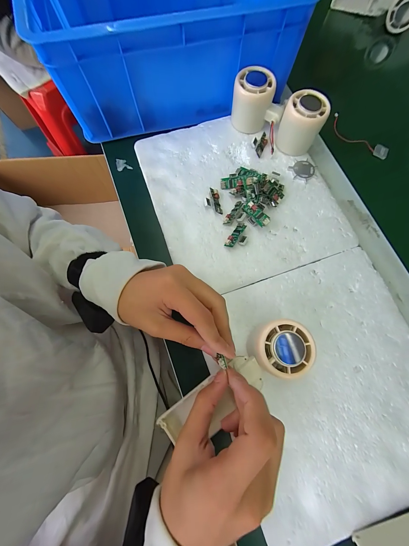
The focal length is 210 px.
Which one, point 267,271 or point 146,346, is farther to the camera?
point 146,346

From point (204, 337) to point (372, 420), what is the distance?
216 mm

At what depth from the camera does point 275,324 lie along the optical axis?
0.649 feet

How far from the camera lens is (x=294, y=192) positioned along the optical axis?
0.308 metres

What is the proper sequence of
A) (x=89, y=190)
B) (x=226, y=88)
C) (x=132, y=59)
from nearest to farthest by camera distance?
(x=132, y=59) → (x=226, y=88) → (x=89, y=190)

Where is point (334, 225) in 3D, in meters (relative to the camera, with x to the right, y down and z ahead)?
(0.180, -0.064, 0.289)

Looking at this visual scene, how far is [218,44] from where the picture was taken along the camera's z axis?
10.85 inches

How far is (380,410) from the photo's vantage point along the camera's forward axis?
0.219 metres

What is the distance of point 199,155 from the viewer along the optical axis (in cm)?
32.9

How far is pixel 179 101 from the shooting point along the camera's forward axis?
0.350 m

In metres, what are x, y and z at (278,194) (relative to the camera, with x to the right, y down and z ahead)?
(0.102, -0.106, 0.291)

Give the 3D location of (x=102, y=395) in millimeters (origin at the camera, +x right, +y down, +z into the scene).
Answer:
(-127, 154, 252)

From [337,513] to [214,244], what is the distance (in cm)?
31.9

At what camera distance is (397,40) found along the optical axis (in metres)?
0.445

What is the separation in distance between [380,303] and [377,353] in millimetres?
62

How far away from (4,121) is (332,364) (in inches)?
75.65

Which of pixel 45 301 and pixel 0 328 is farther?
pixel 45 301

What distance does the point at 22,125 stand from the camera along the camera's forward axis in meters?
1.168

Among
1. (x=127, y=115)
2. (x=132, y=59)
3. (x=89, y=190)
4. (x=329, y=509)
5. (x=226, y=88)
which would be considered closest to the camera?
(x=329, y=509)

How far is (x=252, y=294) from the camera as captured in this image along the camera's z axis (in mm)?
264

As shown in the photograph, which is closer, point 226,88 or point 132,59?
point 132,59

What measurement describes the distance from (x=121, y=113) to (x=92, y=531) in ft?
1.902

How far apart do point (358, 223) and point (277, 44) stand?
0.858ft
